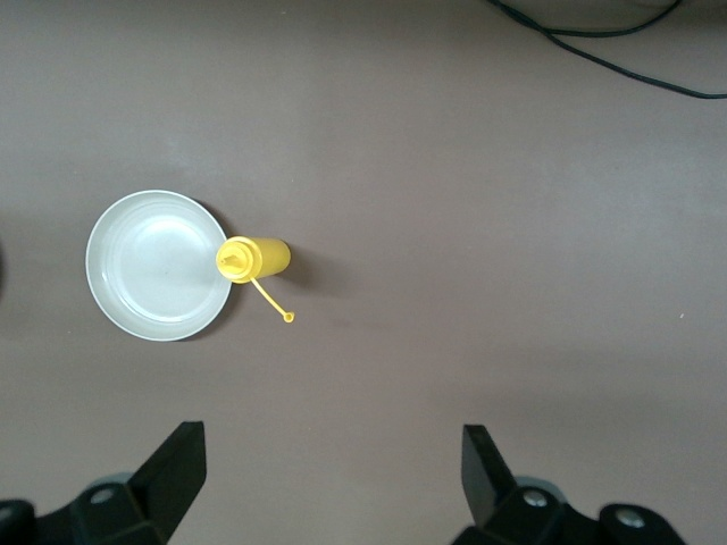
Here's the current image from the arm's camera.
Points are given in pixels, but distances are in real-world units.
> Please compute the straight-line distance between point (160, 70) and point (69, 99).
approx. 13.2 cm
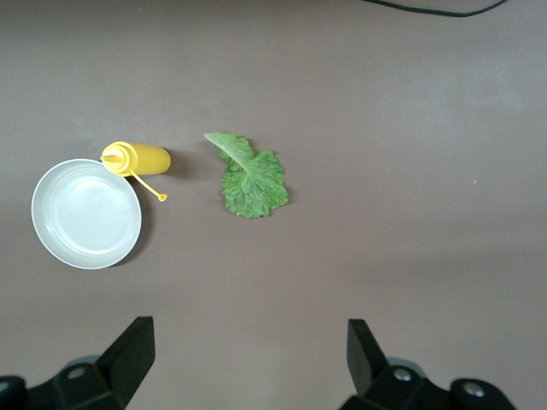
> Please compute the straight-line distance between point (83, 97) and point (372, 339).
approx. 63.2 cm
